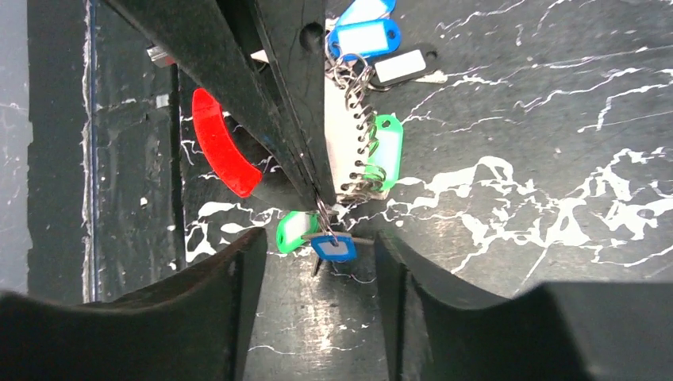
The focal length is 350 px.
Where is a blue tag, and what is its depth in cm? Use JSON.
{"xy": [370, 39], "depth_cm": 21.6}
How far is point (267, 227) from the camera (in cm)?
22.6
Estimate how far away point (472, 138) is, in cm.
21.1
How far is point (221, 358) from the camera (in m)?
0.089
